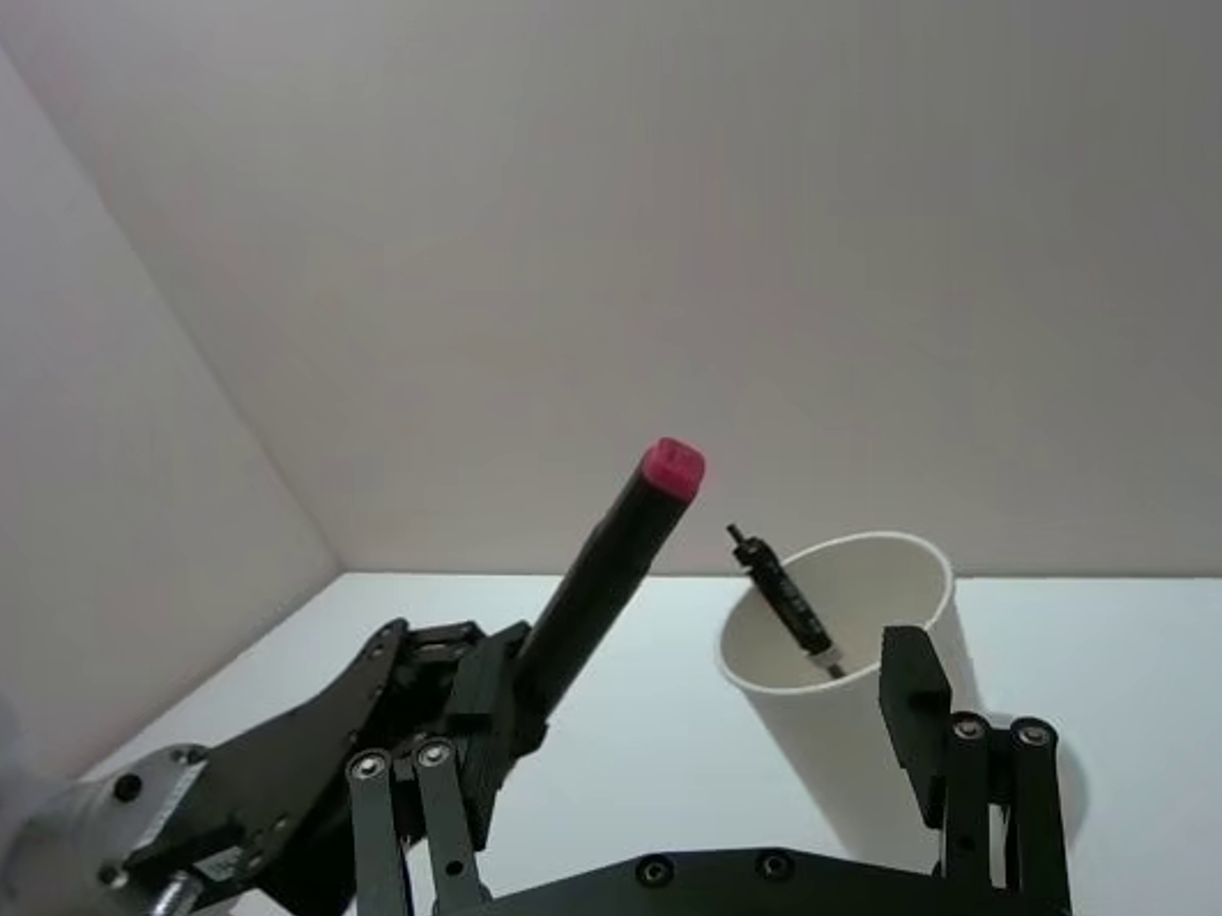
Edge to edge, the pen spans 15 mm.
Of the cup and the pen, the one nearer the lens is the pen.
